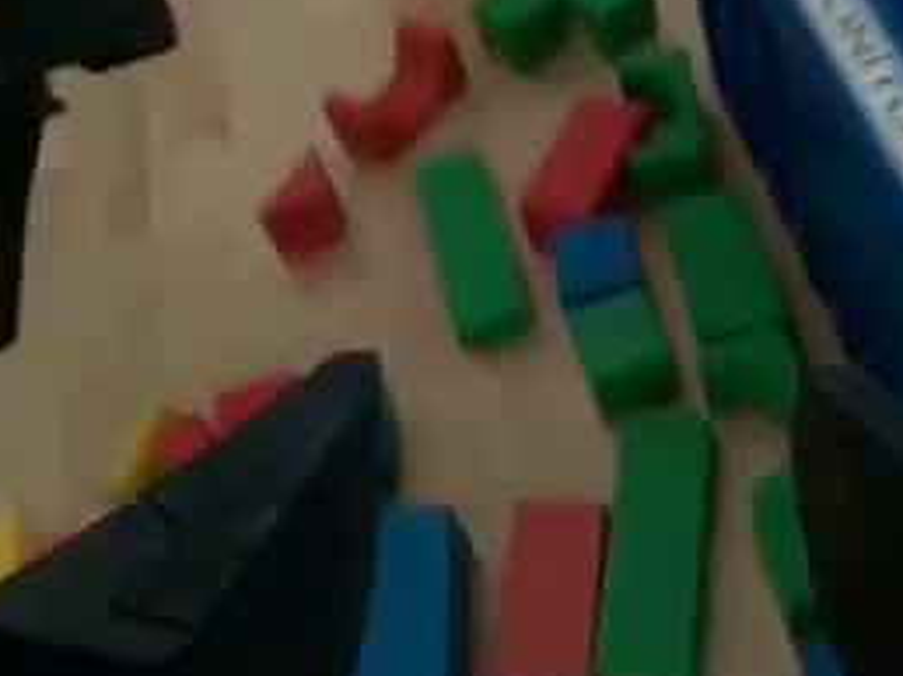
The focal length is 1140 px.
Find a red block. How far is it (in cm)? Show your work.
Position in the image: (554, 562)
Edge pixels: (501, 594), (595, 604)
Size in the image = sqrt((595 - 501)^2 + (604 - 594)^2) = 95 px
Real size: about 3.0 cm
Depth = focal length * real size / size in the image = 1140 * 3.0 / 95 = 36.0 cm
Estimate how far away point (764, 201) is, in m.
0.446
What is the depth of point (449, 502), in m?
0.399
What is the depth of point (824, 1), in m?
0.223
